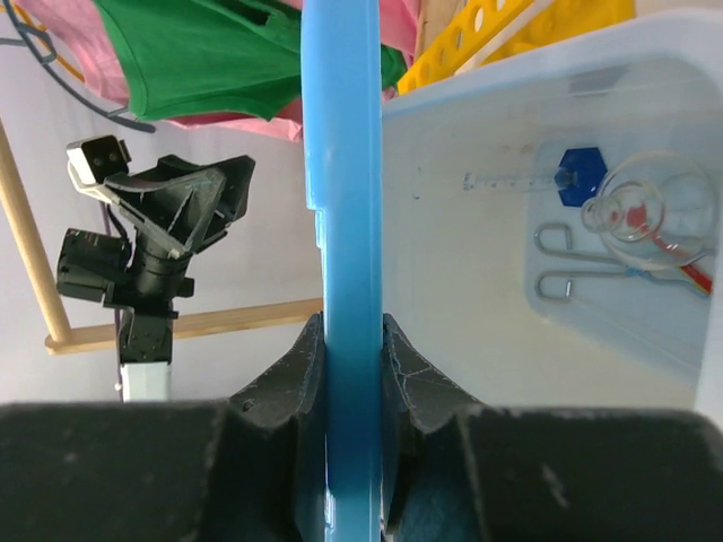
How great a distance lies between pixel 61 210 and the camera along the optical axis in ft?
2.341

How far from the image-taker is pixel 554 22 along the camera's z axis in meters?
0.384

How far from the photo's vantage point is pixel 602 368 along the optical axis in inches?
15.47

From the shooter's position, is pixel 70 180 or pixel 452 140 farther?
pixel 70 180

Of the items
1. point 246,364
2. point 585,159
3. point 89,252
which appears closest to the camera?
point 585,159

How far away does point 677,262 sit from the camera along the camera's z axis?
302mm

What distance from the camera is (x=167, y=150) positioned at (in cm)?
72.5

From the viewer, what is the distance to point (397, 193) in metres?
0.346

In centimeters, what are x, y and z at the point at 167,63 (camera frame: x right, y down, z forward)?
(-23.9, -25.7, 53.9)

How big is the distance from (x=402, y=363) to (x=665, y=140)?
32.4 cm

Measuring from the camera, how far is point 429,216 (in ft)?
1.223

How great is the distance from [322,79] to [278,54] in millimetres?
532

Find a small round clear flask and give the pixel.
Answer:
(638, 203)

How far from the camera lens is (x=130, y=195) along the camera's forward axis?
396mm

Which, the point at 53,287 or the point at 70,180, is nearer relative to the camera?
the point at 53,287

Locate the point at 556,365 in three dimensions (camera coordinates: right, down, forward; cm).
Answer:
(19.9, 9.5, 44.7)

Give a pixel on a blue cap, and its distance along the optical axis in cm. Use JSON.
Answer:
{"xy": [578, 174], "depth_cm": 38.4}

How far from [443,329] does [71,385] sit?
82.5 cm

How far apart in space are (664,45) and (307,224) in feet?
2.549
